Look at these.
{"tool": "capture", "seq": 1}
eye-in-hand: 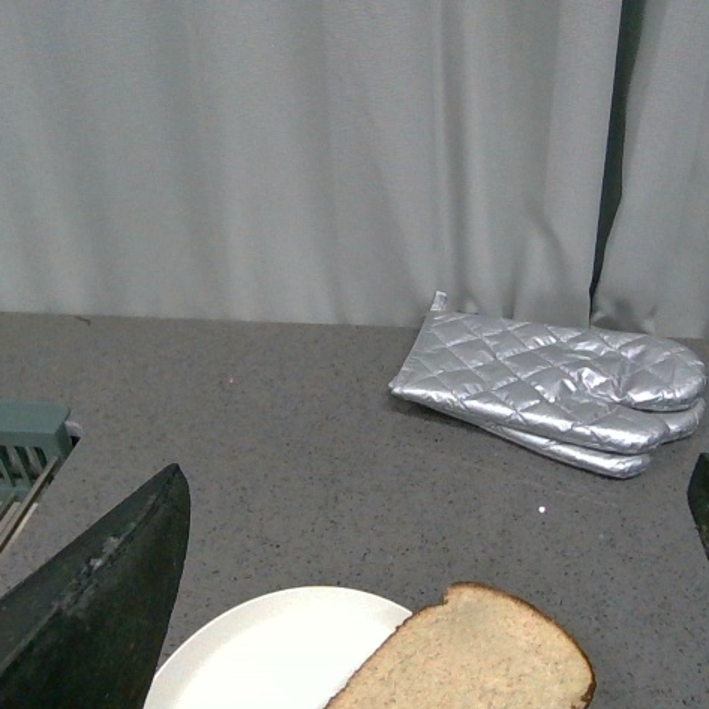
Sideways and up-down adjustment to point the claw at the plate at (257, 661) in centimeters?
7.8 to the left and 24.7 down
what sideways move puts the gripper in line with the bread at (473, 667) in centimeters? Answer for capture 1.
4.0 to the right
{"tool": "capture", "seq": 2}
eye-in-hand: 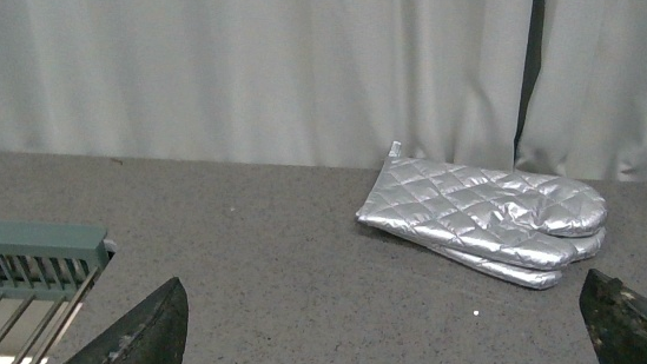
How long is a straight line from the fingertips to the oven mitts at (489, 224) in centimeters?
42.1
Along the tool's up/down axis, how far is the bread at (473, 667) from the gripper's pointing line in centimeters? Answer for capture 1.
22.3 down
